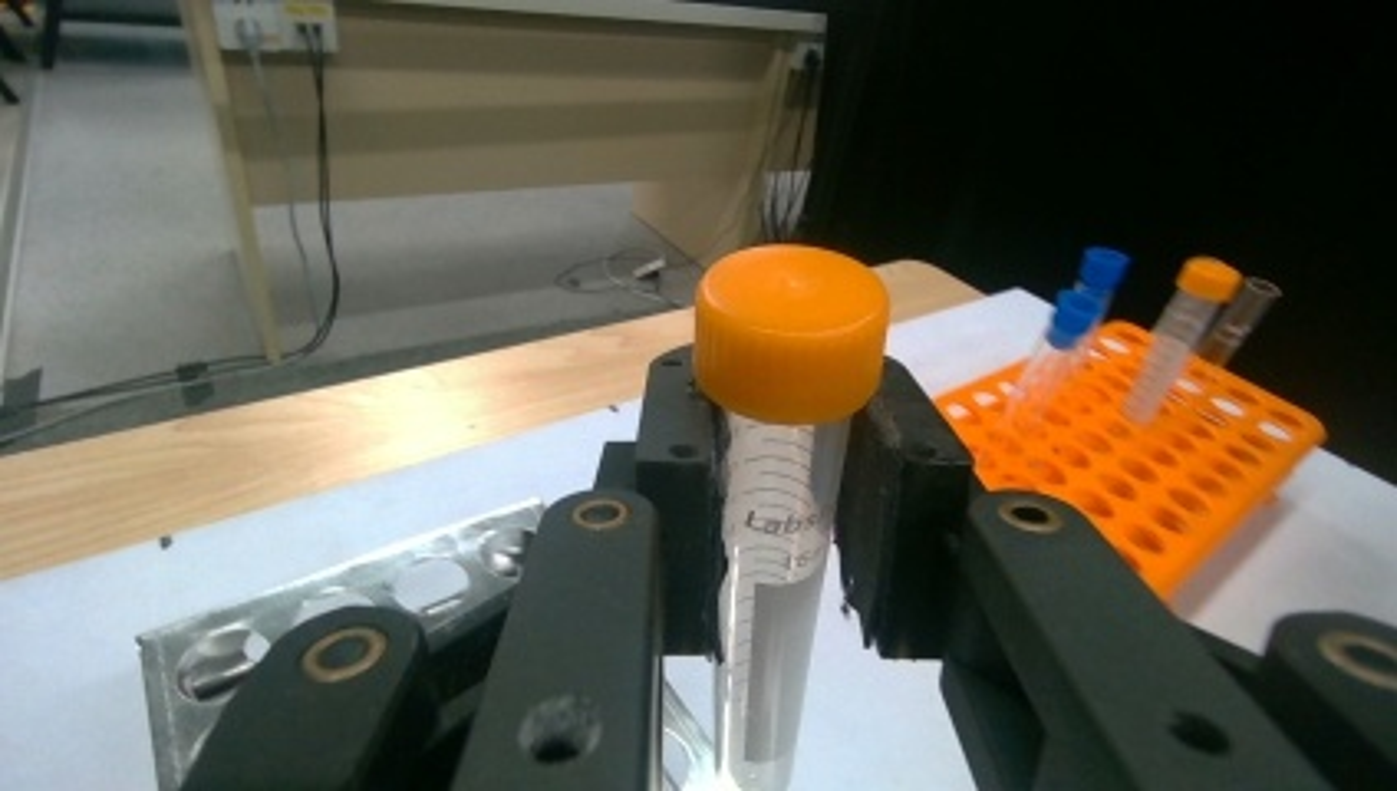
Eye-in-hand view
Tapping the test tube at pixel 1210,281 on its right side as the camera sees it: will that move the test tube away from the orange cap at pixel 792,301?
no
Tap the test tube on its side nearest the orange cap at pixel 792,301. Does it scoot right or left as the camera sees it?
right
Suppose a depth sensor read the orange cap at pixel 792,301 as exactly as far away as the test tube, and the reading for the test tube was accurate. Was the reading for the orange cap at pixel 792,301 too high or too low?
too high
Should the photographer's focus distance for the orange cap at pixel 792,301 be set farther or nearer compared with that for the test tube?
nearer
